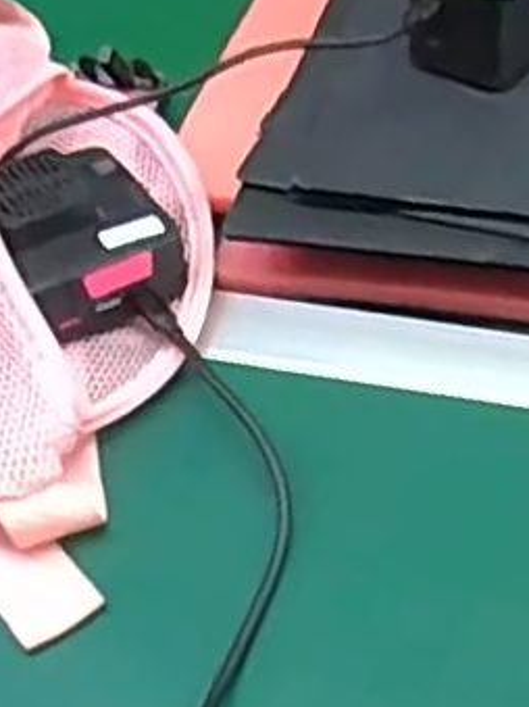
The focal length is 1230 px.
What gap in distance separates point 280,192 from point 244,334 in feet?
0.204

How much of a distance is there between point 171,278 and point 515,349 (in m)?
0.150

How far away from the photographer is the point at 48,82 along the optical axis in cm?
61.0

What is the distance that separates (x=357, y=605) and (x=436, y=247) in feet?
0.510

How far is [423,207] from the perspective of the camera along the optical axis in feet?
1.663

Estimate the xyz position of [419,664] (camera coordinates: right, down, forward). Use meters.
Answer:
(0.053, 0.107, 0.412)

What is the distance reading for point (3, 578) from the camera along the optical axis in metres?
0.442

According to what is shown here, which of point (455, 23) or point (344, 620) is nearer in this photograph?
point (344, 620)

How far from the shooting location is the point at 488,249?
1.609 ft

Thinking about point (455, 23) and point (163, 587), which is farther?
point (455, 23)

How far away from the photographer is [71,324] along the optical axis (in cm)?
51.4

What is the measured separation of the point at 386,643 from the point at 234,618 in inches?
2.10

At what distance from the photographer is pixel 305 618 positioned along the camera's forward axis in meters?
0.421

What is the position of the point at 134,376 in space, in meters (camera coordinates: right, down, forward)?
(-0.051, 0.010, 0.502)

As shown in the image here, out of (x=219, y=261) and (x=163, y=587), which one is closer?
(x=163, y=587)

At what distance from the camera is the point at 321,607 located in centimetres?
42.5

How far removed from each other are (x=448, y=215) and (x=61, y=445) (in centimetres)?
17.9

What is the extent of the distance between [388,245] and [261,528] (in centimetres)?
13.4

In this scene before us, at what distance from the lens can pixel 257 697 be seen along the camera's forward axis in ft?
1.308

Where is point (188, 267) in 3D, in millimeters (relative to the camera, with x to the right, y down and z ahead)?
(-31, -35, 536)

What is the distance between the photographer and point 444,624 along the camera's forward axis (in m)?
0.424
